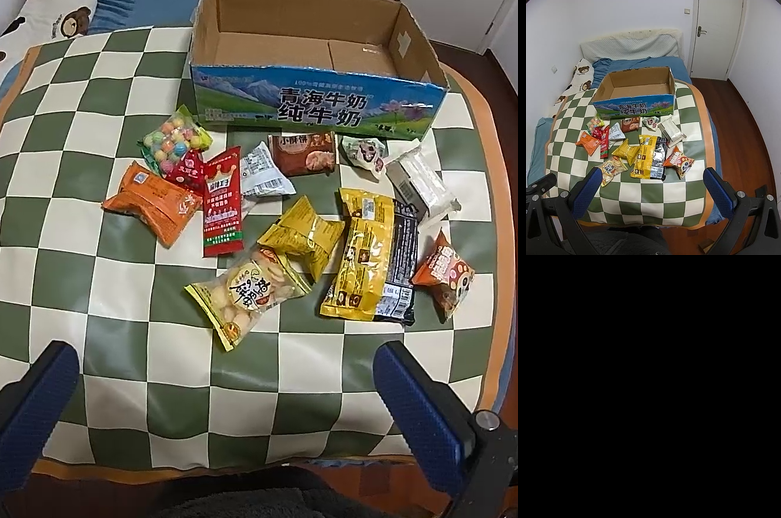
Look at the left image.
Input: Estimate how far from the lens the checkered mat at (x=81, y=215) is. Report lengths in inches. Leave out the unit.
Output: 15.4
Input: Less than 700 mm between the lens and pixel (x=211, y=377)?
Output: yes
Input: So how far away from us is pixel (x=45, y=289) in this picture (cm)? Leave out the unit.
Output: 36.3
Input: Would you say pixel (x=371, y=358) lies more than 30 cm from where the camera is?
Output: yes
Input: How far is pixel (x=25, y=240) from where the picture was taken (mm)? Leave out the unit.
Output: 371
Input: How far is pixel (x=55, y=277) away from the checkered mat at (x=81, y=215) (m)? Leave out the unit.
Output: 0.080
